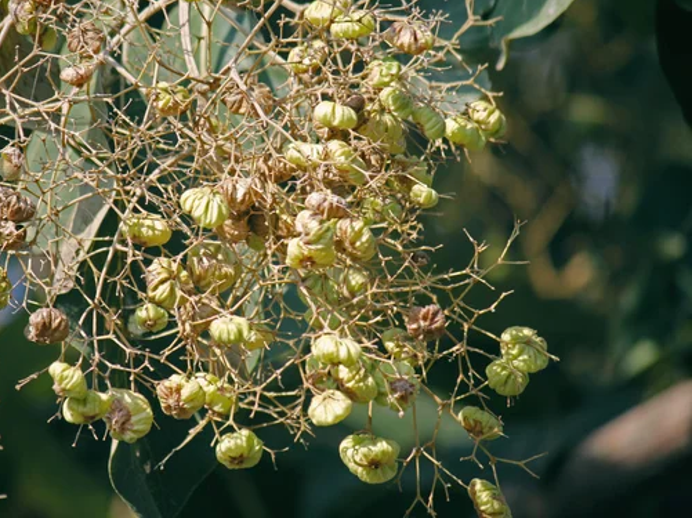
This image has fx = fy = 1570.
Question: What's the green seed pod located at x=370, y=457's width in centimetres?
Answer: Around 1.3 centimetres across.

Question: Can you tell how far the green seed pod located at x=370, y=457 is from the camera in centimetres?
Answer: About 32.5 centimetres.

